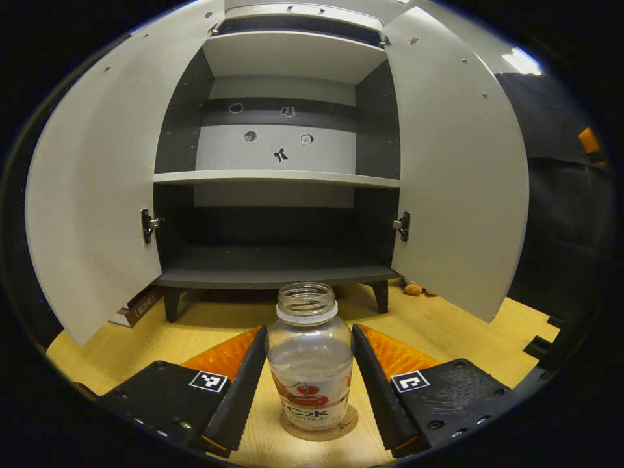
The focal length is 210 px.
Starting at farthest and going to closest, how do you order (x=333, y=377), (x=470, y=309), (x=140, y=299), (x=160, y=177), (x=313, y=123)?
(x=313, y=123)
(x=140, y=299)
(x=160, y=177)
(x=470, y=309)
(x=333, y=377)

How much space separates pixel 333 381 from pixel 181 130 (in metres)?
0.51

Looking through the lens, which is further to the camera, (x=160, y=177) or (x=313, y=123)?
(x=313, y=123)

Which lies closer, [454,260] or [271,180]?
[454,260]

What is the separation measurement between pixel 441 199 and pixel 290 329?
10.78 inches

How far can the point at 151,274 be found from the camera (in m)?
0.25

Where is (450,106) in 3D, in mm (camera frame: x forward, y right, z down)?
(194, 200, -212)

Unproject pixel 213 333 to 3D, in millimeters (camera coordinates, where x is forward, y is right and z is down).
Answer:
(313, -183, 208)

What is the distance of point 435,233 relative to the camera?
0.27m

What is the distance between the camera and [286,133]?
50.9 centimetres

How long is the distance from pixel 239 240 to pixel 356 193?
0.34 meters

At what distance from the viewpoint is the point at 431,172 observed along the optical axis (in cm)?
26.7

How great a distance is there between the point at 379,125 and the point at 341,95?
0.829 ft

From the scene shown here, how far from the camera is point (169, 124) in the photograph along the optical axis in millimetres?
260

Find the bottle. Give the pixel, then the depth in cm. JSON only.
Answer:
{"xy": [311, 358], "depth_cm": 10.2}

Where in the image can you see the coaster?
(344, 426)

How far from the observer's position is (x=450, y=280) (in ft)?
0.78

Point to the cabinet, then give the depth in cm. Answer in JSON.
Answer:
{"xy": [279, 214], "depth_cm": 54.2}

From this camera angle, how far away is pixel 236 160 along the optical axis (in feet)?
1.61

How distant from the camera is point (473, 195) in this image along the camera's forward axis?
0.643 ft

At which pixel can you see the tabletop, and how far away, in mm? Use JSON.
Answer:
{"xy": [208, 325], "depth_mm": 333}
